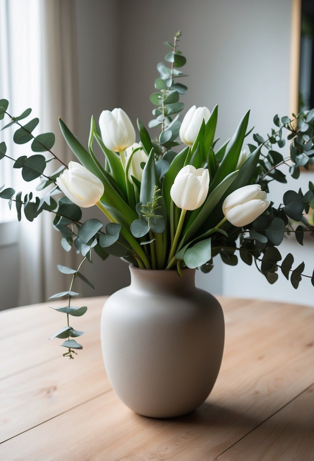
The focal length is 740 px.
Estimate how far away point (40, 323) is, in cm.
156.3
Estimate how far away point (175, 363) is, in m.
1.072
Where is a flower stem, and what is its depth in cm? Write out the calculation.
Pixel: (177, 234)
Opposite edges: (169, 262), (184, 209)
Apparent span = sqrt((184 - 169)**2 + (262 - 209)**2) = 55 px
Real span ~ 7.8 cm
Distance from the camera = focal length * real span / apparent span = 740 * 7.8 / 55 = 104.9 cm
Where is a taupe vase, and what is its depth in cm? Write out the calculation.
Pixel: (161, 343)
Opposite edges: (158, 271), (164, 416)
Apparent span = sqrt((164 - 158)**2 + (416 - 271)**2) = 145 px
Real span ~ 21.4 cm
Distance from the camera = focal length * real span / apparent span = 740 * 21.4 / 145 = 109.2 cm
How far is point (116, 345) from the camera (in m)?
1.090
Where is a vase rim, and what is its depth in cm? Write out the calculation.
Pixel: (158, 270)
Opposite edges: (129, 268), (195, 270)
Apparent span = sqrt((195 - 129)**2 + (270 - 268)**2) = 66 px
Real span ~ 10.0 cm
Distance from the camera = focal length * real span / apparent span = 740 * 10.0 / 66 = 112.1 cm
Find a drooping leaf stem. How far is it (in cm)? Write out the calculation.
Pixel: (68, 306)
Opposite edges: (68, 358), (85, 256)
Apparent span = sqrt((85 - 68)**2 + (358 - 256)**2) = 103 px
Real span ~ 14.2 cm
Distance from the camera = focal length * real span / apparent span = 740 * 14.2 / 103 = 102.0 cm
